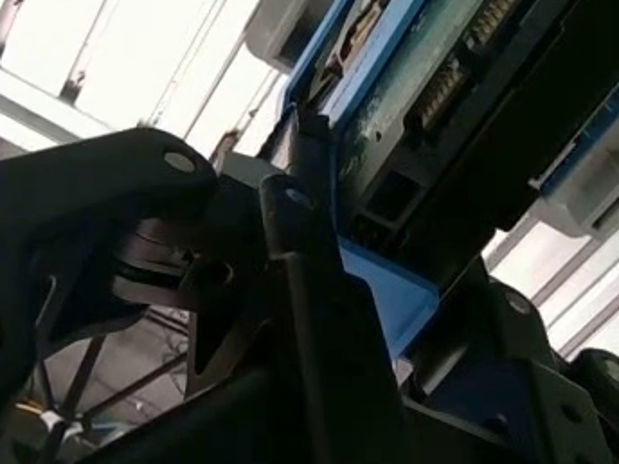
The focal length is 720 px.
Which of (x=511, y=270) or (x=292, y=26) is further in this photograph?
(x=511, y=270)

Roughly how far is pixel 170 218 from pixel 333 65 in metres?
0.094

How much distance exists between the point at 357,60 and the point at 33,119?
0.836 ft

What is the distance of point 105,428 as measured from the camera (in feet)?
5.455

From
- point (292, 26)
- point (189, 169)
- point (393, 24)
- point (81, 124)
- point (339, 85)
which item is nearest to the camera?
point (189, 169)

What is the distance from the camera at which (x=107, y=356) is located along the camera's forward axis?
5.113ft

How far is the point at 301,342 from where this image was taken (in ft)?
0.270

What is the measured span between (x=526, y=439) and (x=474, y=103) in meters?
0.054

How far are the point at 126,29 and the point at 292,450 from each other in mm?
303

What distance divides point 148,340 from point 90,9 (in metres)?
1.263

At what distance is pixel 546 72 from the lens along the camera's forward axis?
112mm

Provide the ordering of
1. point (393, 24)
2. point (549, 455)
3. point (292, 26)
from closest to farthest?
point (549, 455), point (393, 24), point (292, 26)

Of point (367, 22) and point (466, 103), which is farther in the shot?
point (367, 22)

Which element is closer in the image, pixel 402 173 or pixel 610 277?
pixel 402 173

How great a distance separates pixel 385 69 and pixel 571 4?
0.047 m

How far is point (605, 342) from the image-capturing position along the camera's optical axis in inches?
16.83

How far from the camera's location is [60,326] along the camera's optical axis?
0.319 feet

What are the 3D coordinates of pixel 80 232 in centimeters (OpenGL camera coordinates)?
(-2.9, 0.0, -9.1)

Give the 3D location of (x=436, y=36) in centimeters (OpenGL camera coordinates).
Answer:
(2.3, 3.5, -12.7)

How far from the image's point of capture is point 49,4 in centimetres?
33.5

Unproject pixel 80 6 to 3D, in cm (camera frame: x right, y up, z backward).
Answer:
(-10.8, 10.6, -33.5)

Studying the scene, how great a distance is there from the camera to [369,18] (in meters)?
0.176

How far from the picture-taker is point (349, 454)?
71mm
